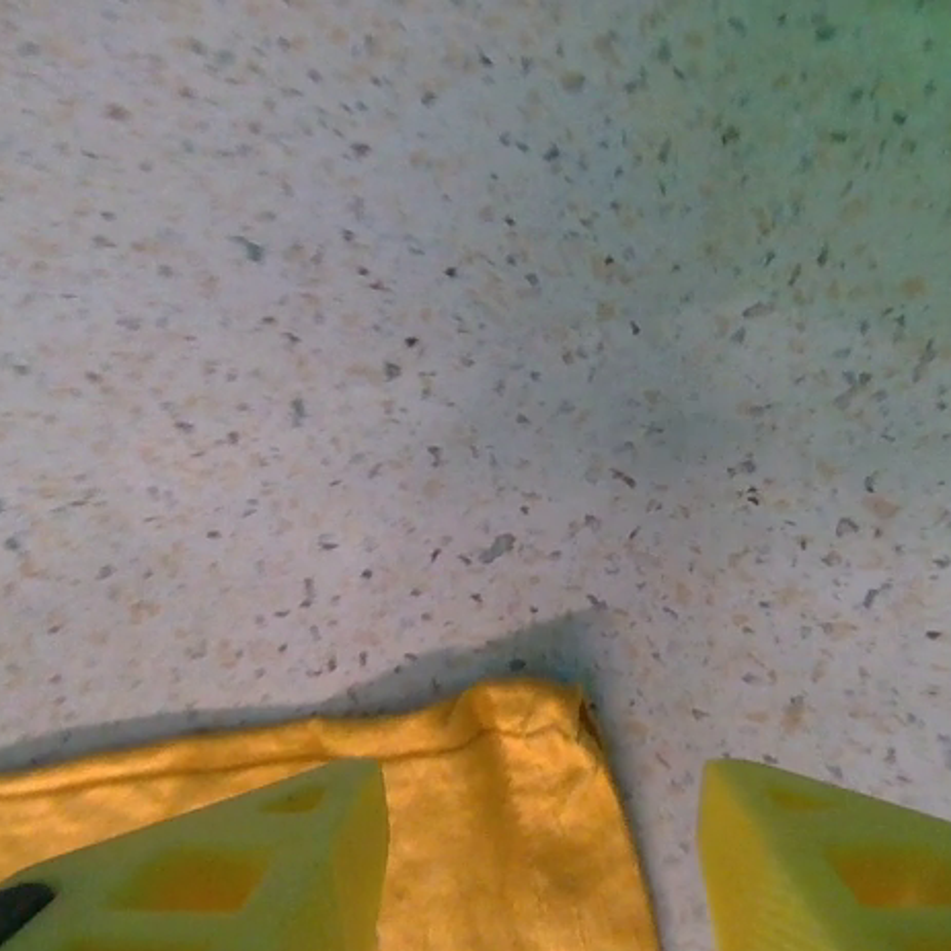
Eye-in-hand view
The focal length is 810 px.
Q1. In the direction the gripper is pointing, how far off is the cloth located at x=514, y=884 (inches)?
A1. 1.2 in

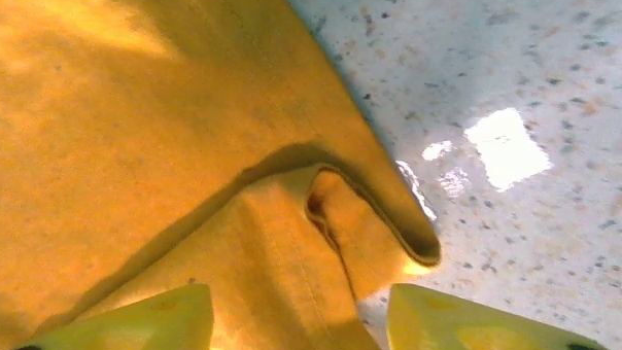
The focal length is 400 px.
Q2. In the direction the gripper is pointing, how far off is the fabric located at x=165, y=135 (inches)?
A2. 1.9 in

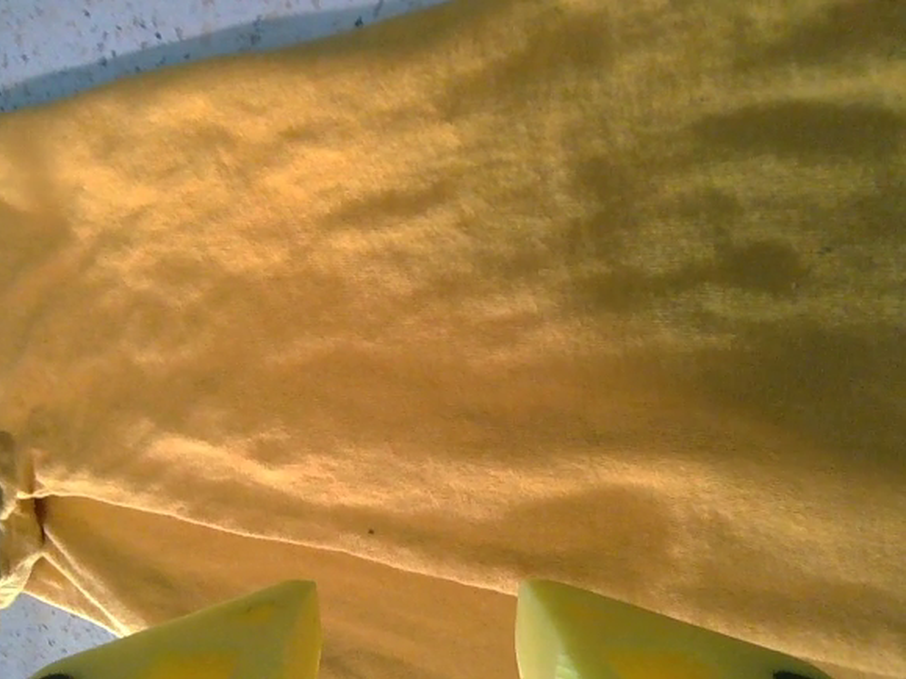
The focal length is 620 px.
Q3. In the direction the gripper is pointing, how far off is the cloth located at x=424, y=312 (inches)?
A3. 2.3 in

